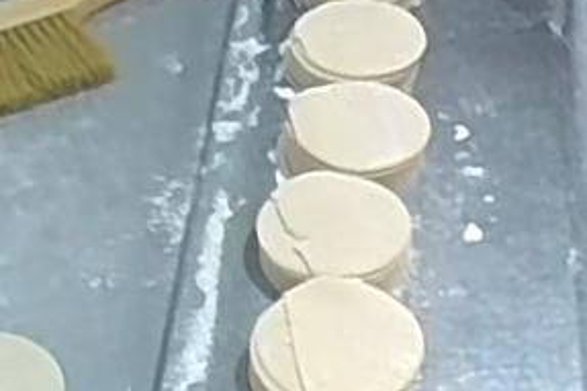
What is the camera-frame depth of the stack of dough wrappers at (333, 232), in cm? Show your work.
Edge pixels: (255, 232), (412, 232)
Actual span across the view ≈ 9.1 cm
Span in the image = 412 - 255 = 157 px
Focal length ≈ 1150 px
Distance from the camera = focal length · actual span / span in the image = 1150 · 9.1 / 157 = 66.7 cm
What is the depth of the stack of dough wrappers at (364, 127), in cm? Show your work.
Edge pixels: (279, 134), (431, 134)
Actual span across the view ≈ 9.5 cm
Span in the image = 431 - 279 = 152 px
Distance from the camera = focal length · actual span / span in the image = 1150 · 9.5 / 152 = 71.9 cm
